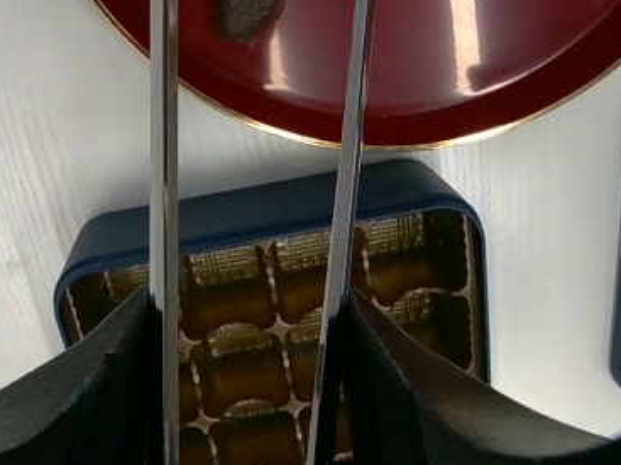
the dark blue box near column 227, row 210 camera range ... 29.3 cm
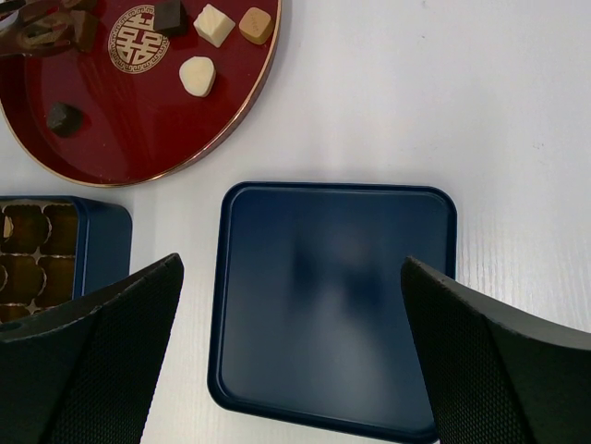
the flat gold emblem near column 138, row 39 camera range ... 34.8 cm
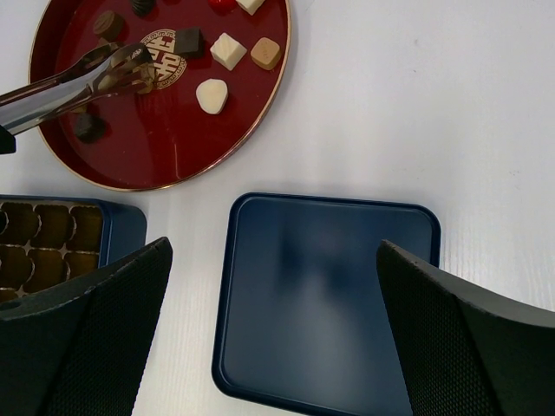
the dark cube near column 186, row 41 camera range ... 34.4 cm
